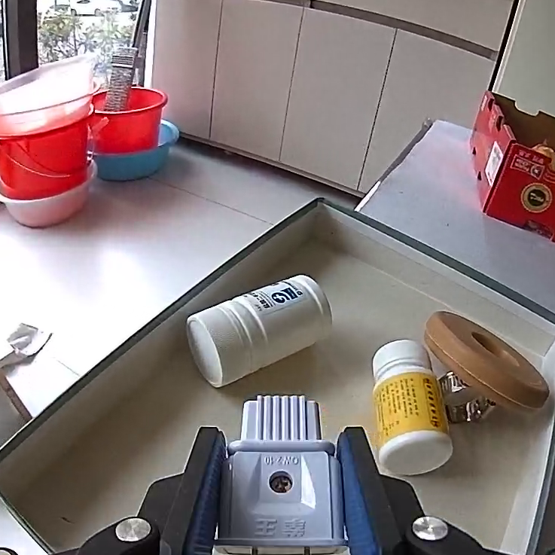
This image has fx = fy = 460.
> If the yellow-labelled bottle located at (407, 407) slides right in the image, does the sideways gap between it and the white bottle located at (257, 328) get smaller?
no
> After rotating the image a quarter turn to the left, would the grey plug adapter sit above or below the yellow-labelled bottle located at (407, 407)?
below
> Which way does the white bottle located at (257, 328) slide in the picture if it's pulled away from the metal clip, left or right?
left
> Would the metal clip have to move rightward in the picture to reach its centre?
no
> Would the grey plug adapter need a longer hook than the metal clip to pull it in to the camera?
no
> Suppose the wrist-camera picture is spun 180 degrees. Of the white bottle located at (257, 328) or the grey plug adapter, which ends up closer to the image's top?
the grey plug adapter
